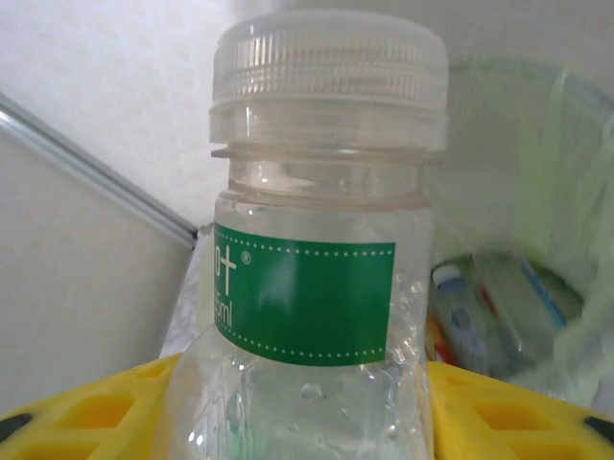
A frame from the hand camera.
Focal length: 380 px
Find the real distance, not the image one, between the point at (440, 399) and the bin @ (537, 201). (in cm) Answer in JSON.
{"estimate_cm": 30.6}
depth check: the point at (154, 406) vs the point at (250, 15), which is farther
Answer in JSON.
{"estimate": "point at (250, 15)"}
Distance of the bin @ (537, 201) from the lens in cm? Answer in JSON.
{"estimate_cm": 31.9}
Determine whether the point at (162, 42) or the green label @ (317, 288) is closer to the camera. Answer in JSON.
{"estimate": "green label @ (317, 288)"}
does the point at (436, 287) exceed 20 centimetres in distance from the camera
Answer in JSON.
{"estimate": true}
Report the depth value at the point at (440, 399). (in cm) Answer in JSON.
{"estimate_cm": 7.2}
